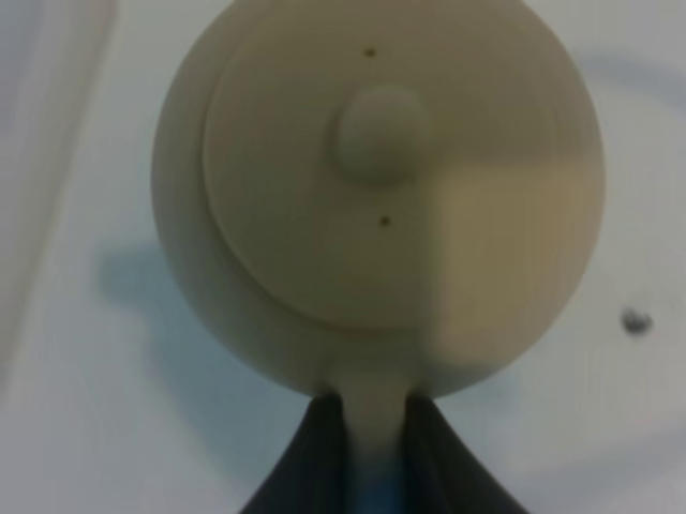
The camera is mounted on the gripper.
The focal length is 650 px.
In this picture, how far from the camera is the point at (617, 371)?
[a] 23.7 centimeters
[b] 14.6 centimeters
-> a
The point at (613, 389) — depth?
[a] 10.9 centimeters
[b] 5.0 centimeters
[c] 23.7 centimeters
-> c
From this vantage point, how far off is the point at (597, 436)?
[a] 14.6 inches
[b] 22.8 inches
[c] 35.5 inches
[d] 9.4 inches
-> d
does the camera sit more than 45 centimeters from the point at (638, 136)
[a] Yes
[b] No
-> b
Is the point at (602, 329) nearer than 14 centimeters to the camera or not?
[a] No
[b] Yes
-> a
